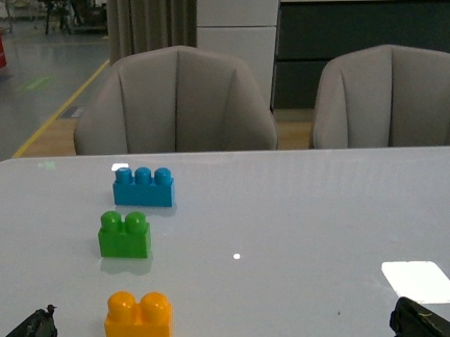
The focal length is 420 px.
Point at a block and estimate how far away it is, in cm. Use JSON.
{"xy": [136, 328], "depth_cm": 40.4}
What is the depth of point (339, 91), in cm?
101.1
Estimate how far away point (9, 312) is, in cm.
48.2
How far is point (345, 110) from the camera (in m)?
1.028
